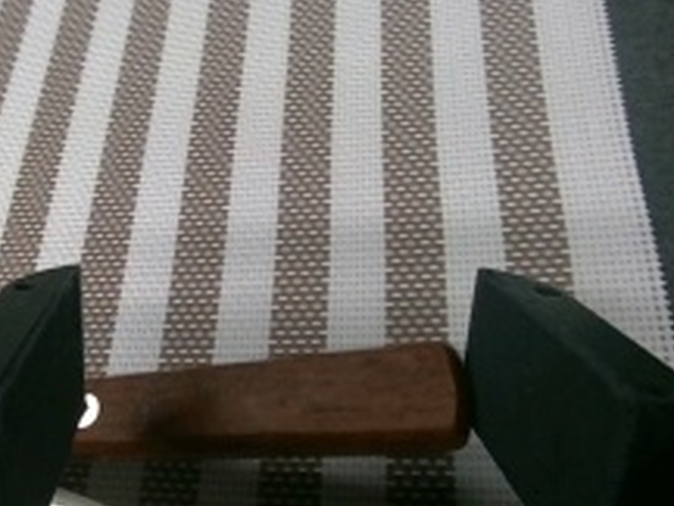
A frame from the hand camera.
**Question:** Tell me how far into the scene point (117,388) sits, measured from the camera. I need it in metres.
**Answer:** 0.108 metres

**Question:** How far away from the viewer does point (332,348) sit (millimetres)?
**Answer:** 135 millimetres

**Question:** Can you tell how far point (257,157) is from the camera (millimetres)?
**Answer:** 158 millimetres

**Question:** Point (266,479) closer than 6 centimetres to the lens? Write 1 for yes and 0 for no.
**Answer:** 0

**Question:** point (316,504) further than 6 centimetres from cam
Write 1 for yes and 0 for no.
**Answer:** 1

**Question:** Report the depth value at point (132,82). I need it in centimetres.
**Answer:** 17.4 centimetres

